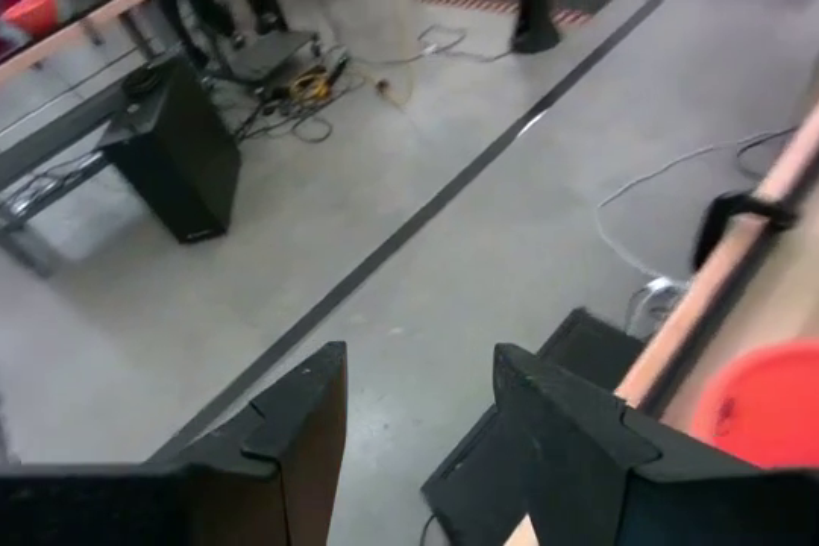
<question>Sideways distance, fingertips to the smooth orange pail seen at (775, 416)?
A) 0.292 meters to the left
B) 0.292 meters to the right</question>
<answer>B</answer>
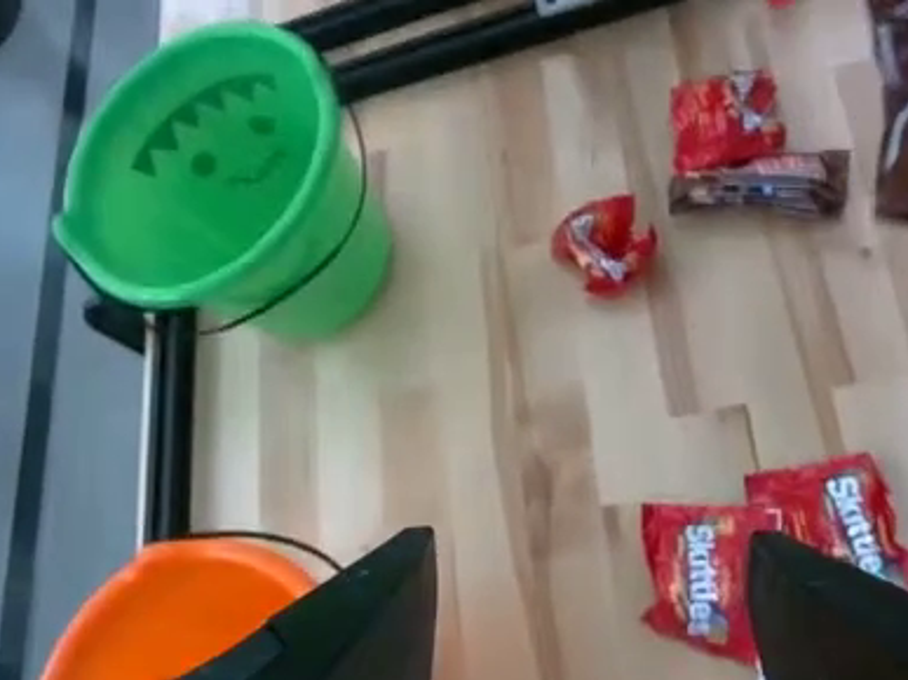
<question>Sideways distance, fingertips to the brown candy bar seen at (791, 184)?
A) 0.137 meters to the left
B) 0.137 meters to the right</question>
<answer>B</answer>
